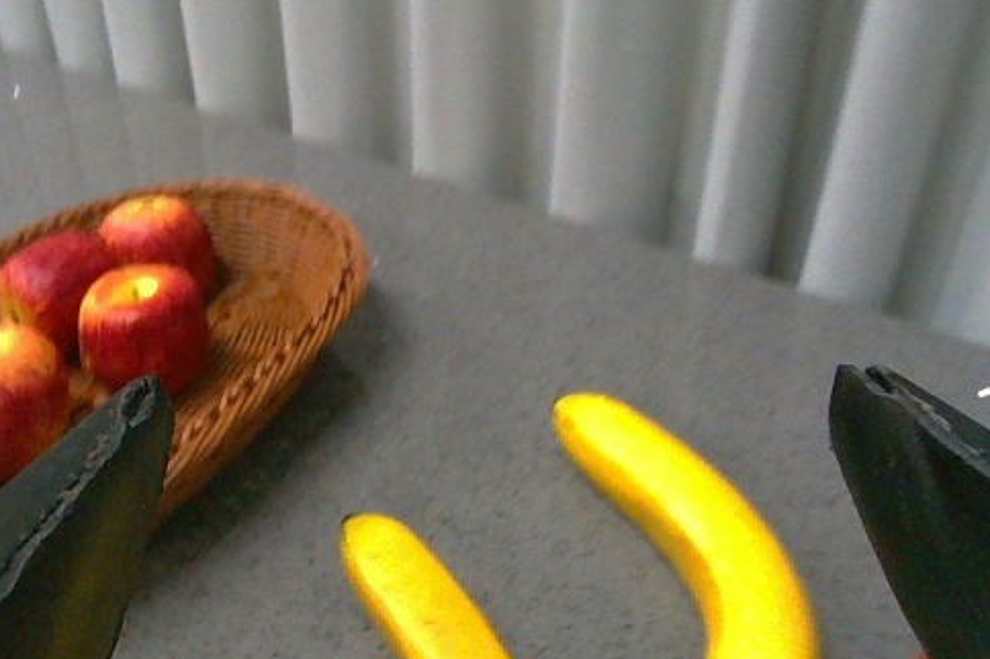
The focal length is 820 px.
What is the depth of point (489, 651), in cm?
29.0
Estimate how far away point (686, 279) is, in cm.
57.3
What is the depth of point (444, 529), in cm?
38.3
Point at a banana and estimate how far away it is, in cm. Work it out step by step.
Position in the image: (451, 647)
Endpoints: (386, 638), (458, 587)
Size in the image = √((458 - 386)² + (638 - 587)²) = 88 px
Physical size ≈ 3.3 cm
Depth = focal length × physical size / size in the image = 820 × 3.3 / 88 = 30.8 cm
